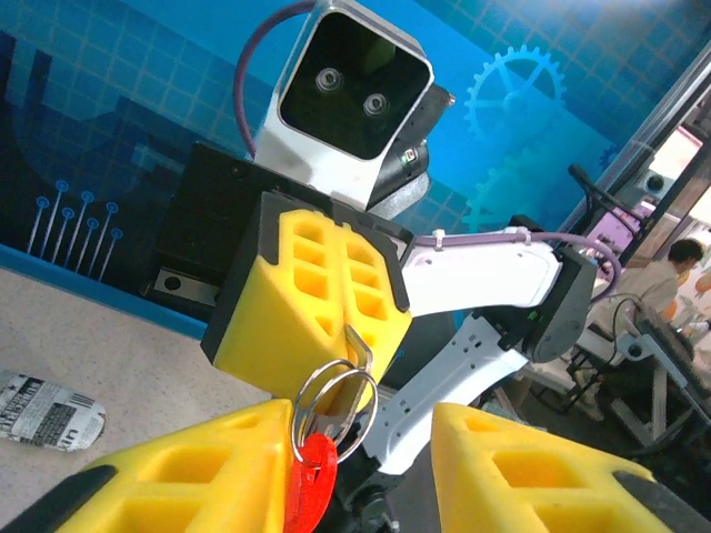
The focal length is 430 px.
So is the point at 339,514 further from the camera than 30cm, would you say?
yes
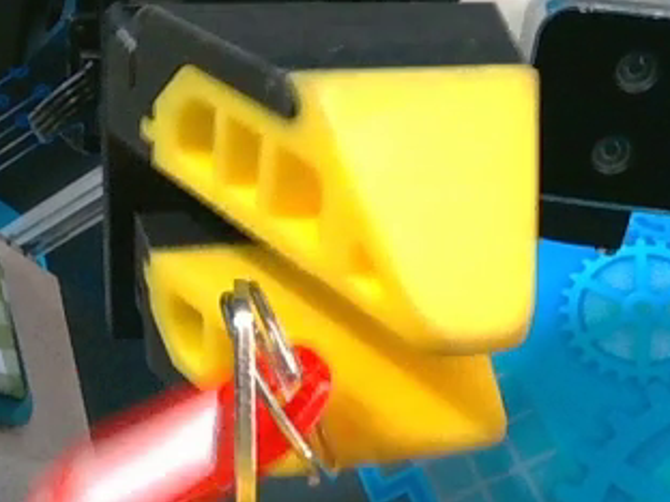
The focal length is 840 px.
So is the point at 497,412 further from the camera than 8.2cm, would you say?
yes
